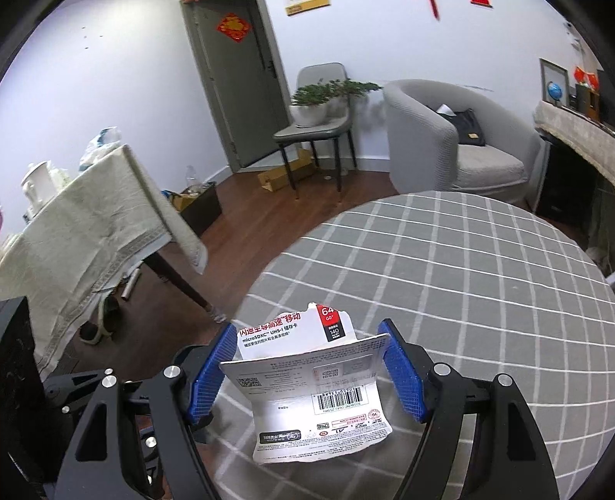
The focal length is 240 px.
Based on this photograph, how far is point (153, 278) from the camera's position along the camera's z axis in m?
1.20

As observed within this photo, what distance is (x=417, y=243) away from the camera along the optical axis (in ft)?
0.80

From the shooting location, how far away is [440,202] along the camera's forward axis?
29.1 centimetres

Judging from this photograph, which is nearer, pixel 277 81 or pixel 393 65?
pixel 393 65

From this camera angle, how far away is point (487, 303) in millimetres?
165

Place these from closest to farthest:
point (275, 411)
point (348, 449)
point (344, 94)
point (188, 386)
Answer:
point (188, 386) < point (348, 449) < point (275, 411) < point (344, 94)

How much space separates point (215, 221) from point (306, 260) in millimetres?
1426

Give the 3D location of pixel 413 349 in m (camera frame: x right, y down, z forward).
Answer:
(0.044, 0.040, 0.084)

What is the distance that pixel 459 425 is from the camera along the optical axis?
0.04m

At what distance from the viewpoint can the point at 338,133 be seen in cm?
114.8

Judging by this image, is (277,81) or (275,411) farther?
(277,81)

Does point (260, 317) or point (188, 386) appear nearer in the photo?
point (188, 386)

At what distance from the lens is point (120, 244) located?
1.494 ft

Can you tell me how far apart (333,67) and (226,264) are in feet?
4.48

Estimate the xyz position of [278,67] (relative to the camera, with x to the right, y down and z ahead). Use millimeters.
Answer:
(-210, -1343, 1351)

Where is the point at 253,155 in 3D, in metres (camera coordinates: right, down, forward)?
(-0.584, -1.025, 2.369)

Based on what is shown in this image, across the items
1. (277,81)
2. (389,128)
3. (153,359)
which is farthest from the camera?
(277,81)

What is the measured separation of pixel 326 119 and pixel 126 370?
5.615 feet

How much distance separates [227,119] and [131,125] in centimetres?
101.0

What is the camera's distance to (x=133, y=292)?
1144 millimetres

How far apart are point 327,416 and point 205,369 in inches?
2.97

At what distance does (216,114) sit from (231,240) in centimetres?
146.6

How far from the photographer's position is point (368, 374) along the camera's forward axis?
11.3cm
